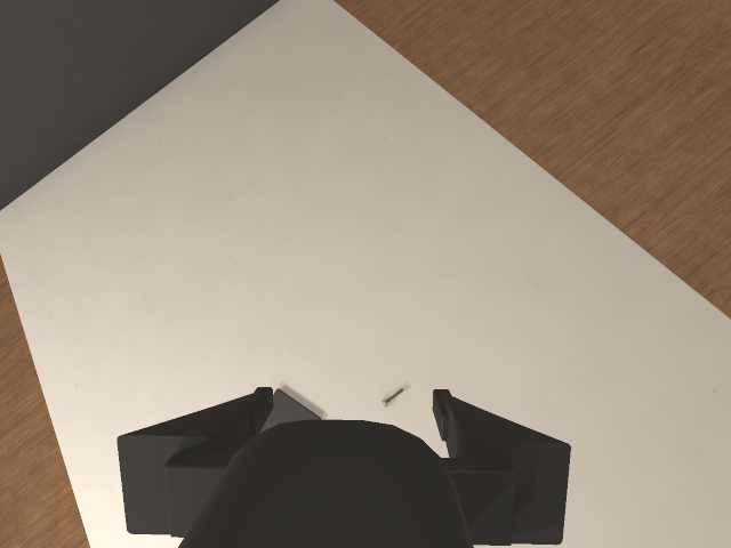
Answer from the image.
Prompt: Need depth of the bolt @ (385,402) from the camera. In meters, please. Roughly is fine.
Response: 0.44 m.

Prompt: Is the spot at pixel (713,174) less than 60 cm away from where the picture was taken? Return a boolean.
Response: False

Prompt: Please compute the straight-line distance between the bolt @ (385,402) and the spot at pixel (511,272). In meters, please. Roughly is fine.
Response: 0.23 m.

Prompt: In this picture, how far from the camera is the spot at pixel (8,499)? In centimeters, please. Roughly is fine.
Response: 124 cm.

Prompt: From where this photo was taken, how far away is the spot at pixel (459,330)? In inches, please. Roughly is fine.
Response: 18 in.

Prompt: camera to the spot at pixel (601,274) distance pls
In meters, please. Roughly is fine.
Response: 0.44 m.

